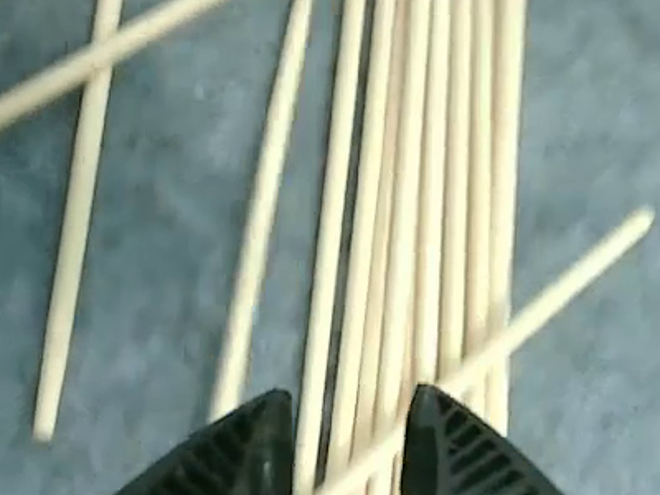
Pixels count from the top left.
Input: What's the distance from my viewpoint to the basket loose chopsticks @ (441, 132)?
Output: Around 22.0 cm
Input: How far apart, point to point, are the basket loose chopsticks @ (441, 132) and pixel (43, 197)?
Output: Around 11.3 cm
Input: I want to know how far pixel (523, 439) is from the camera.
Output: Around 20.5 cm
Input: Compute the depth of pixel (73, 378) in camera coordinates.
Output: Around 19.4 cm
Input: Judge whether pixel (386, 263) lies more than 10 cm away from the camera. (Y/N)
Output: Y
